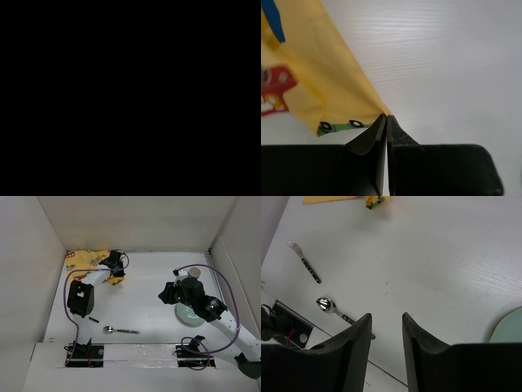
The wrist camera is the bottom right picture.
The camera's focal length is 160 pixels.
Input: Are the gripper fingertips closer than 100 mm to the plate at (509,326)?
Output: Nope.
